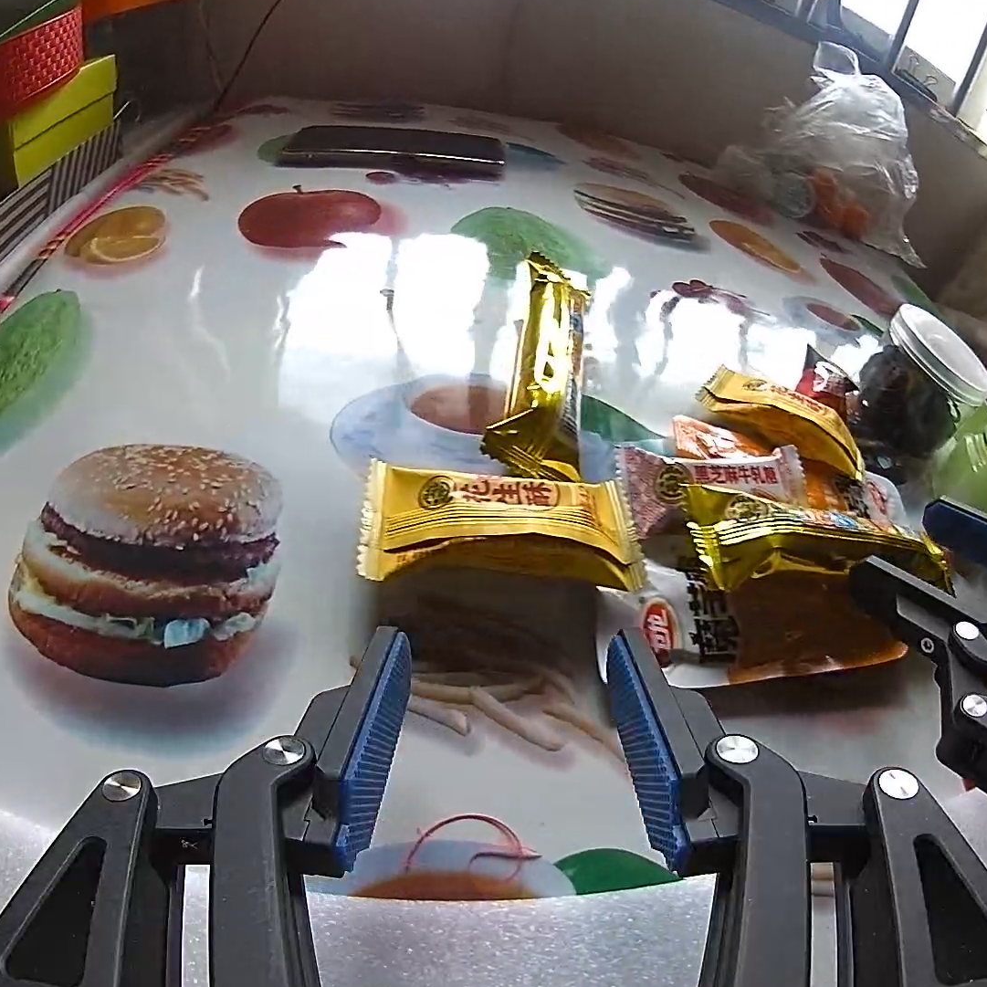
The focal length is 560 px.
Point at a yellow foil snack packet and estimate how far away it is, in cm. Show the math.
Pixel: (418, 516)
Edge pixels: (361, 519), (638, 542)
Apparent size = sqrt((638 - 361)^2 + (542 - 519)^2) = 278 px
True size ≈ 8.0 cm
Distance from the camera = focal length * true size / apparent size = 560 * 8.0 / 278 = 16.1 cm
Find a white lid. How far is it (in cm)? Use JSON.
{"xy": [916, 330], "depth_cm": 21.9}
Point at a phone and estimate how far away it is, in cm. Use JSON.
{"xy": [418, 153], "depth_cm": 34.1}
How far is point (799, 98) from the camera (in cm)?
40.5
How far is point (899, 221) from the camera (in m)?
0.414
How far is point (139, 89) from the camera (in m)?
0.363
